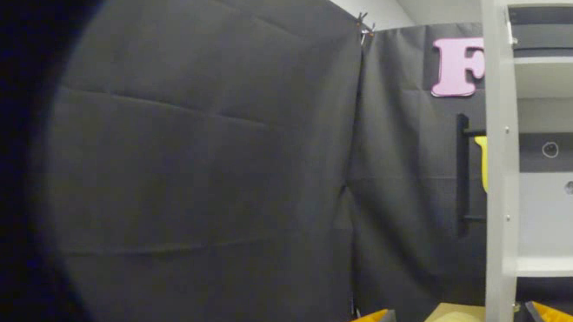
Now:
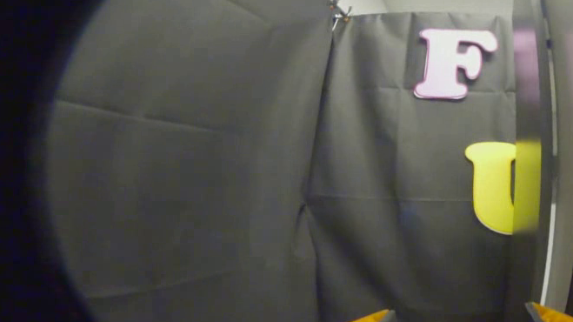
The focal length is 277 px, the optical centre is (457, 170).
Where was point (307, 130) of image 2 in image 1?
[345, 126]
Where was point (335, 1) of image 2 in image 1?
[360, 19]
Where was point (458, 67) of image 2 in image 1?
[466, 69]
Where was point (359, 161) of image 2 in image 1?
[389, 149]
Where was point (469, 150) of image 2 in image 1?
[477, 138]
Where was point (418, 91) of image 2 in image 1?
[434, 91]
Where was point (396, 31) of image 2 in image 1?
[414, 42]
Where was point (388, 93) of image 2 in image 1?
[410, 94]
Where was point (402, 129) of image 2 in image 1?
[422, 122]
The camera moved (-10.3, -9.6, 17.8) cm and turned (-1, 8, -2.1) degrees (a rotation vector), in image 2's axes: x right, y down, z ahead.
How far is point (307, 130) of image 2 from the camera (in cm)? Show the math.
Same point in image 1: (345, 126)
Lens distortion: too large to triangulate
Estimated depth ≈ 84.2 cm
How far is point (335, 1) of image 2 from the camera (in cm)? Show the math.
Same point in image 1: (360, 19)
Lens distortion: too large to triangulate
Estimated depth ≈ 92.7 cm
